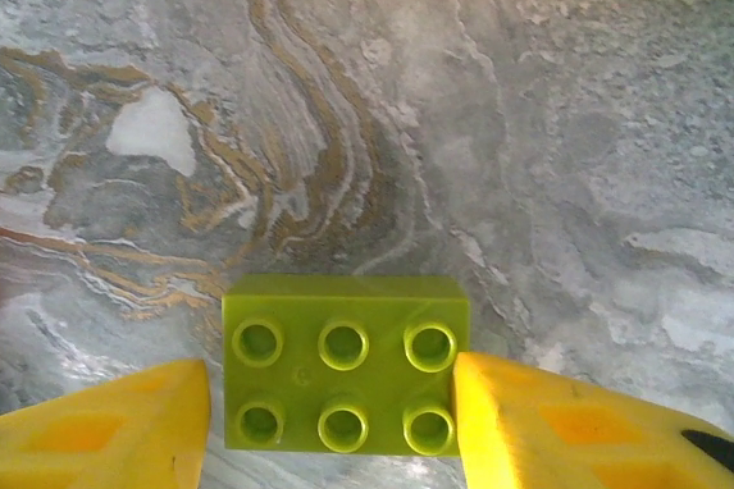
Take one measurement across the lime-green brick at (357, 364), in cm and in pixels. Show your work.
Actual size ~ 4.3 cm
Opposite edges: (225, 362), (451, 366)
Size in pixels = sqrt((451 - 225)**2 + (366 - 362)**2) = 226 px
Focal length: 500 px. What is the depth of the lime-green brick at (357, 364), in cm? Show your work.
Depth = focal length * actual size / size in pixels = 500 * 4.3 / 226 = 9.5 cm
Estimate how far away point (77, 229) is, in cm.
11.8
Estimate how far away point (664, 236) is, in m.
0.109
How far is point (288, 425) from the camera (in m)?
0.097
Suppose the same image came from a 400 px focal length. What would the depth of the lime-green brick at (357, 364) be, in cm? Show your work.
Depth = focal length * actual size / size in pixels = 400 * 4.3 / 226 = 7.6 cm
